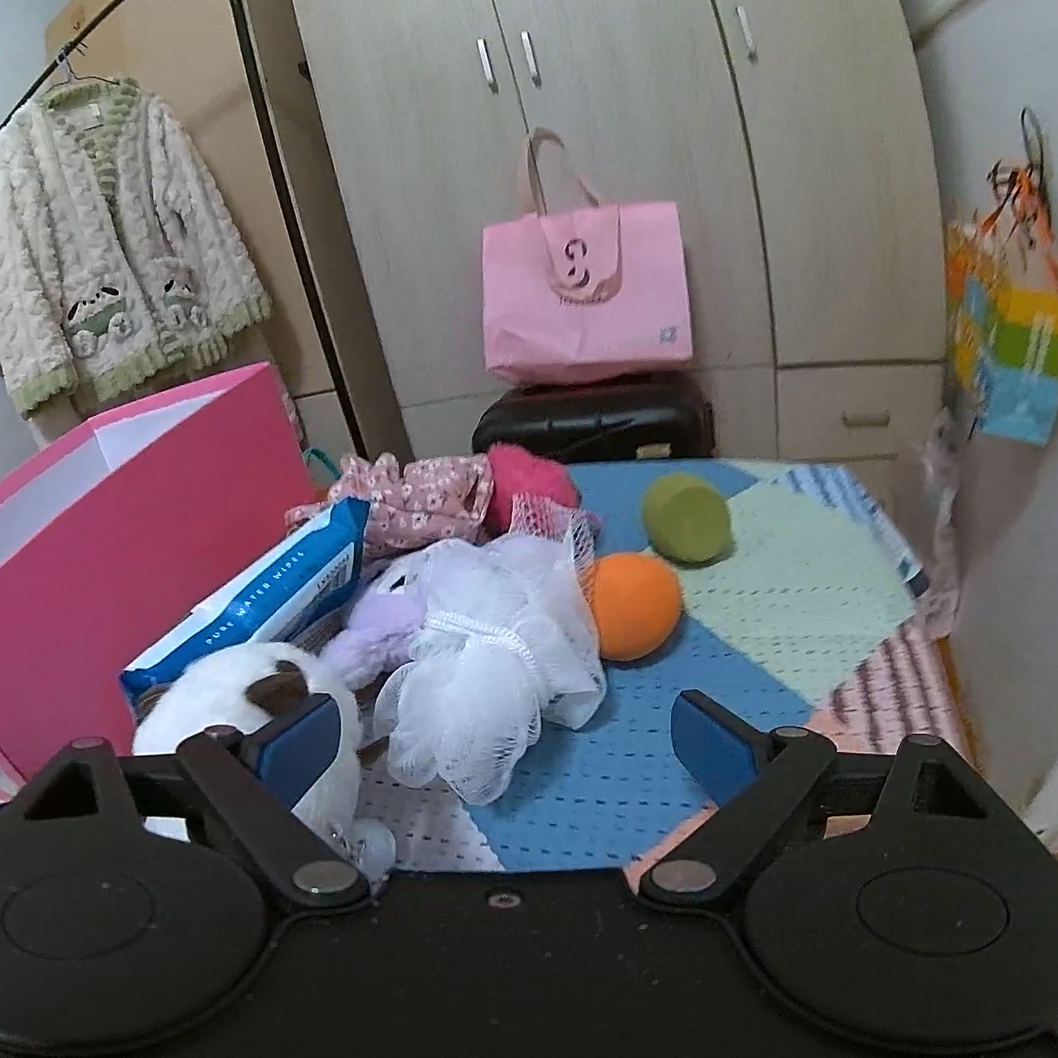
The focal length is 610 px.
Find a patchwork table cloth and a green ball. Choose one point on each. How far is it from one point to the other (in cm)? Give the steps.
Patchwork table cloth: pixel (758, 587), depth ≈ 25.5 cm
Green ball: pixel (684, 518), depth ≈ 26.8 cm
Gap in the image plane ≈ 4.4 cm
Depth gap = 26.8 - 25.5 = 1.3 cm
Total distance = sqrt(gap in the image plane^2 + depth gap^2) = sqrt(4.4^2 + 1.3^2) = 4.6 cm
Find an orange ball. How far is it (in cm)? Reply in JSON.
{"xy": [636, 603], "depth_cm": 21.5}
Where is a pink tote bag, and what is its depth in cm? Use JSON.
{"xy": [587, 302], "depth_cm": 84.1}
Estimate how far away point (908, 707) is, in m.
0.179
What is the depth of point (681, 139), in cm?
76.3
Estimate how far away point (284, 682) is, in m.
0.153
